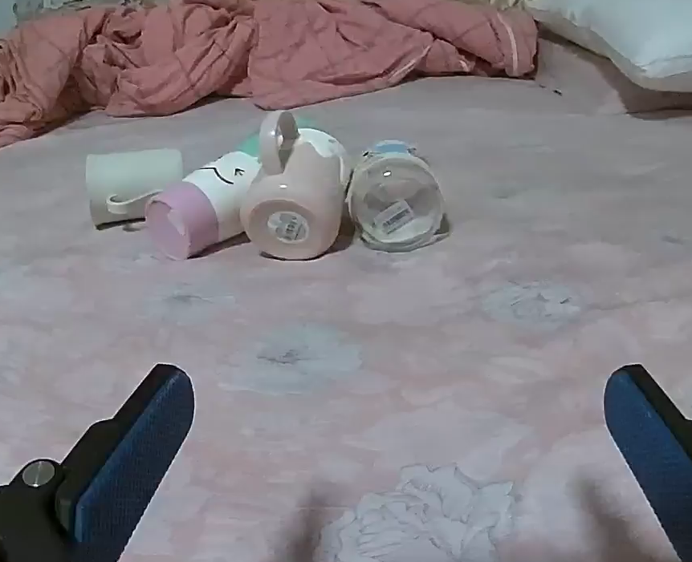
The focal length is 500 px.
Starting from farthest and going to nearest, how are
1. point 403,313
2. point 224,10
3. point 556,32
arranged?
point 224,10 > point 556,32 > point 403,313

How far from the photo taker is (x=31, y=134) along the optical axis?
0.995 metres

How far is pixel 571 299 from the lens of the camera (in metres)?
0.318

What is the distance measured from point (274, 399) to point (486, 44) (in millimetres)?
1133

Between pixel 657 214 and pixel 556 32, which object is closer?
pixel 657 214

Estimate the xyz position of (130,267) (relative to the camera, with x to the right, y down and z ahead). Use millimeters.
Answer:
(-198, -8, 423)

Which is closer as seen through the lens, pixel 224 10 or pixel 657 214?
pixel 657 214

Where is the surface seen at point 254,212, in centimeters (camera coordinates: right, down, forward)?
(-7.5, -5.4, 39.5)

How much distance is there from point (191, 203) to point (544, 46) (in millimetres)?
1102

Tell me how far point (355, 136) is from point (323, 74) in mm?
400

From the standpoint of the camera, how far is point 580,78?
0.948 metres

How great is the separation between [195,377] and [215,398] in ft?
0.085

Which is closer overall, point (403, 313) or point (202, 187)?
point (403, 313)

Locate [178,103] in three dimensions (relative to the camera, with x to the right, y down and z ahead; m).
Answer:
(-0.393, -0.394, 1.035)

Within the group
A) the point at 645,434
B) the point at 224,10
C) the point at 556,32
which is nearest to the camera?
the point at 645,434

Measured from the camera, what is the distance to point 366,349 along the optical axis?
0.297 metres

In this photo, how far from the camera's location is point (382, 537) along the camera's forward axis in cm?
18.0

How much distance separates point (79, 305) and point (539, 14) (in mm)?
1250

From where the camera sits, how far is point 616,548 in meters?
0.154

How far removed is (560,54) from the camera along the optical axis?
105.6 centimetres

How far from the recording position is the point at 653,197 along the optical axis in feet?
1.515

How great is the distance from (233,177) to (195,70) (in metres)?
0.746

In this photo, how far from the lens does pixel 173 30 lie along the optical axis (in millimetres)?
1052
